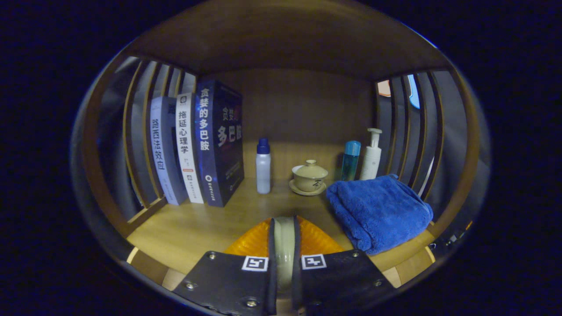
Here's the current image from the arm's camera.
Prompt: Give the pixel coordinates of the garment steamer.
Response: not in view

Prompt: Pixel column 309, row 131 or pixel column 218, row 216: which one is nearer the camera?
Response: pixel column 218, row 216

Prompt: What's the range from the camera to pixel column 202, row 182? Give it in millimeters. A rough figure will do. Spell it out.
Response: two hundred fifty-one millimetres

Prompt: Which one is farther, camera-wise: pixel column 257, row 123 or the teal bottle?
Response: pixel column 257, row 123

